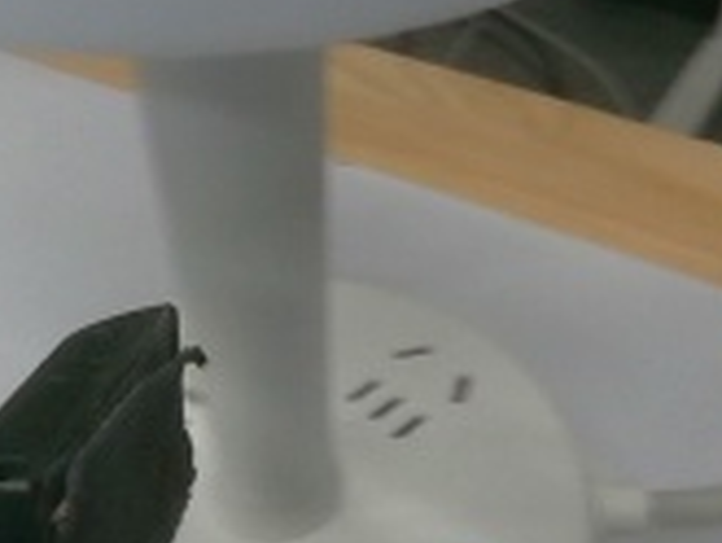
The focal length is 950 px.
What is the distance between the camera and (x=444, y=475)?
0.576ft

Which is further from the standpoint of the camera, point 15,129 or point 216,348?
point 15,129

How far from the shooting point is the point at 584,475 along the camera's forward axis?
0.178 metres

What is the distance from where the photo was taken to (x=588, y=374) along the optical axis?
23.5 centimetres

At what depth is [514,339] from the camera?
245 mm

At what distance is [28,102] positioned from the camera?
32.6 centimetres

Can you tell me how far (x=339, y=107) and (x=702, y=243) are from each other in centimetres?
14.1

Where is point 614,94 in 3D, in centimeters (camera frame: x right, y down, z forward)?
(41.3, -28.6, 155.3)

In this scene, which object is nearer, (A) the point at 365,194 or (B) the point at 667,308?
(B) the point at 667,308

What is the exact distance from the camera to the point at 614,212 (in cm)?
31.7

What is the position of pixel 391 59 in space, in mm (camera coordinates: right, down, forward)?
(13, -85, 387)

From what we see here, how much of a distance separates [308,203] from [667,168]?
0.850ft

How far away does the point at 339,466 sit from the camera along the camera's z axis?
17.6 cm

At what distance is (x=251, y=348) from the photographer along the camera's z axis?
11.9 cm

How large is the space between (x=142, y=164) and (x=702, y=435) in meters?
0.182

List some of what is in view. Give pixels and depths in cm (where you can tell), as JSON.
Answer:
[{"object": "white cord", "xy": [680, 505]}, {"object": "socket", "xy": [409, 391], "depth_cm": 19.1}]

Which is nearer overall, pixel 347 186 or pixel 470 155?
pixel 347 186
